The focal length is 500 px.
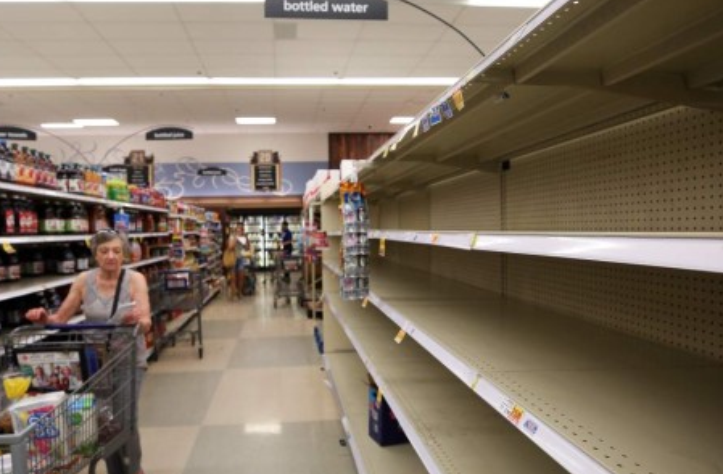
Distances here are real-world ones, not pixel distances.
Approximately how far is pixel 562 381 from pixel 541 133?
122 cm

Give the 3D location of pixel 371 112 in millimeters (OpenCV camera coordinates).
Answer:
(177, -2592, 10612)

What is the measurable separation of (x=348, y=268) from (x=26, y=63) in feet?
21.9

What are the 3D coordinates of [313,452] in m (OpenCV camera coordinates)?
(-0.33, 1.44, 3.27)

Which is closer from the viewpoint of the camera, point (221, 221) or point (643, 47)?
point (643, 47)

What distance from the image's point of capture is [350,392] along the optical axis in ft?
11.9

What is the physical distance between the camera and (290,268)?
1018 centimetres

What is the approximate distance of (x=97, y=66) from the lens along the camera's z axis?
7265 millimetres

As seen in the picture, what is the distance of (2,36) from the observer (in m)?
6.06

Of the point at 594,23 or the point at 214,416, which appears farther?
the point at 214,416

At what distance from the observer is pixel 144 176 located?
37.6 ft

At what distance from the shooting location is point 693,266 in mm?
716

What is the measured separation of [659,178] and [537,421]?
1009 mm

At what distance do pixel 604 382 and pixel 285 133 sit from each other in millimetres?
11882

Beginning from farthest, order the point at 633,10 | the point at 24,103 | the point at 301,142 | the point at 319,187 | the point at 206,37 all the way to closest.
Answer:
the point at 301,142 → the point at 24,103 → the point at 206,37 → the point at 319,187 → the point at 633,10

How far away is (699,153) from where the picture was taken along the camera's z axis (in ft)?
4.88

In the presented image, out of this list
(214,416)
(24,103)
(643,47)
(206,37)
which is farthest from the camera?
(24,103)

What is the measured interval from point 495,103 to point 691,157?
22.9 inches

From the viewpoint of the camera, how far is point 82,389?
1.94 metres

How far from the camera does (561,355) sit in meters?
1.51

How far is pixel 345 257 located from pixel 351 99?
23.0 feet

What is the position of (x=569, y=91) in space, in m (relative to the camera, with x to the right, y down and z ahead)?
(0.62, -0.44, 1.58)

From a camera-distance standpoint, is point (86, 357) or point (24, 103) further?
point (24, 103)
